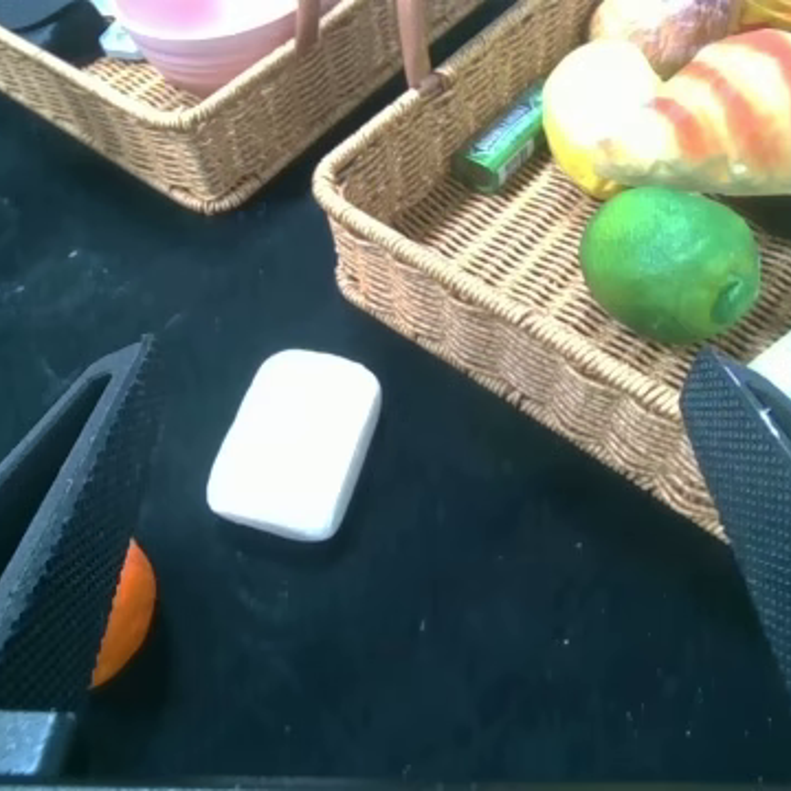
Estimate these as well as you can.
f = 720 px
Give me the width of the bar, please.

63 millimeters

How long is the bar from one end to the other?

88 millimeters

